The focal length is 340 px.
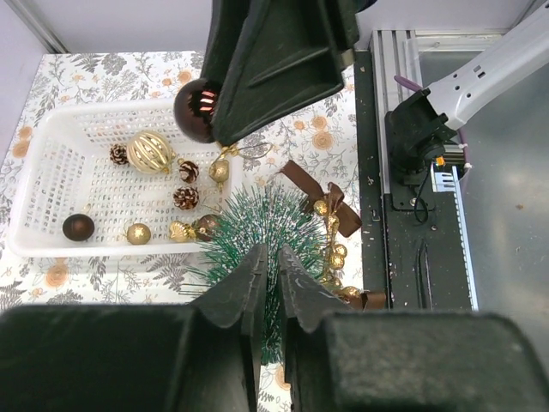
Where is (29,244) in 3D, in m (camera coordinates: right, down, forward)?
(-0.379, 0.054, 0.509)

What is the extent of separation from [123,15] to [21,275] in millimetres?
557

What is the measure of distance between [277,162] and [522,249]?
432mm

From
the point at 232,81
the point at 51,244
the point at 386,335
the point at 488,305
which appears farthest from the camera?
the point at 51,244

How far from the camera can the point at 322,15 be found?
0.174m

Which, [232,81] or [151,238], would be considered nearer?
[232,81]

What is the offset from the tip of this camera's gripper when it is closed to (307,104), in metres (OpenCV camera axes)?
(0.020, -0.081, 0.046)

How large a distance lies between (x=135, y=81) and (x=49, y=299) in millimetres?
464

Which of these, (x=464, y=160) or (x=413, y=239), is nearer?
(x=413, y=239)

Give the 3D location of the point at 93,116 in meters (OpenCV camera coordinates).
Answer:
(-0.317, -0.161, 0.576)

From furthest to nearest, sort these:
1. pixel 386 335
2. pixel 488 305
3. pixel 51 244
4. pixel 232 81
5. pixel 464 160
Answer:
pixel 464 160 → pixel 51 244 → pixel 488 305 → pixel 232 81 → pixel 386 335

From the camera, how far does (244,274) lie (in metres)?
0.105

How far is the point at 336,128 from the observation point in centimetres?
64.1

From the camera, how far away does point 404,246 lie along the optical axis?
1.802 feet

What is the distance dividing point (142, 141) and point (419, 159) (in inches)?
18.30

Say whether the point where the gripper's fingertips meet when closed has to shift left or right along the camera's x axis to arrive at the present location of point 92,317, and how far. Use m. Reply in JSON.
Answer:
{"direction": "left", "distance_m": 0.017}

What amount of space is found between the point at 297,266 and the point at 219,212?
0.490 meters

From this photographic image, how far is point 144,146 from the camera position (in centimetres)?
56.9

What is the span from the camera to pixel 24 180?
53.0 centimetres

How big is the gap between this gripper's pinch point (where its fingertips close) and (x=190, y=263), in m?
0.445

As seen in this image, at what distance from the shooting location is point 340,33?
0.612ft

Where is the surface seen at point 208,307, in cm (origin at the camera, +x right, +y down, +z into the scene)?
(-1.6, 2.3, 7.8)

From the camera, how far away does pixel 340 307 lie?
0.081 metres

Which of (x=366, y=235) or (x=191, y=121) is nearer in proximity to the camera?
(x=191, y=121)

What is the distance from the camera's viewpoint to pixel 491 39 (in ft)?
2.265

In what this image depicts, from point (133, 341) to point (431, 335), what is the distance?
29 millimetres

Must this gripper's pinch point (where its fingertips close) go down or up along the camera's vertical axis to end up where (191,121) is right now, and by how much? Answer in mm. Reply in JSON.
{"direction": "up", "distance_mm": 69}
